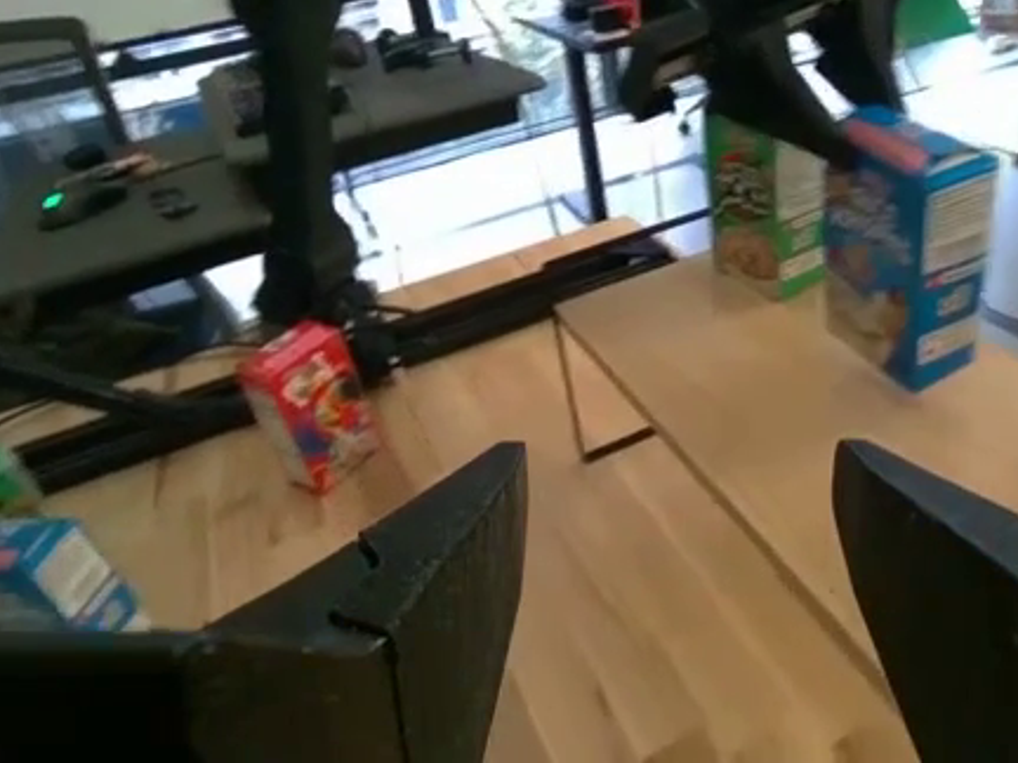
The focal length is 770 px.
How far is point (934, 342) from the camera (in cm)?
37.3
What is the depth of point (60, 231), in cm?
106.2
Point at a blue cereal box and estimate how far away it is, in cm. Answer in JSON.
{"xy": [910, 208], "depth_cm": 33.7}
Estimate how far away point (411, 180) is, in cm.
353.3
